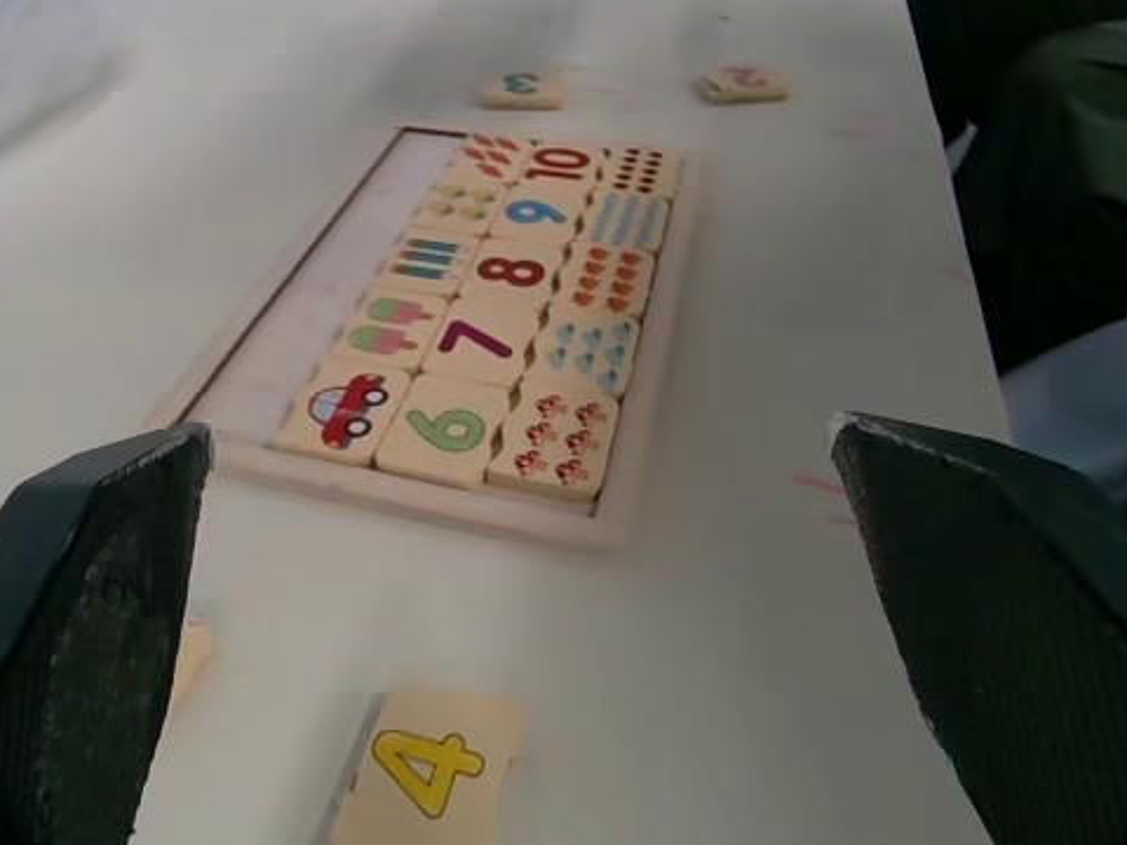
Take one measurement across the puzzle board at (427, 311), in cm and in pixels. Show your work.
True size: about 12.9 cm
Endpoints: (265, 281), (667, 357)
Apparent size = sqrt((667 - 265)^2 + (357 - 281)^2) = 409 px
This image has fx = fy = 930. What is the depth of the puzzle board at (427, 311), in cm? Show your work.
Depth = focal length * true size / apparent size = 930 * 12.9 / 409 = 29.3 cm
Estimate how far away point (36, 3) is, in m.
0.41
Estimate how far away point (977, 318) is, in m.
0.28
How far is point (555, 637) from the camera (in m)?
0.20
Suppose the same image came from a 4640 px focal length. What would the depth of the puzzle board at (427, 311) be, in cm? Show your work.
Depth = focal length * true size / apparent size = 4640 * 12.9 / 409 = 146.3 cm
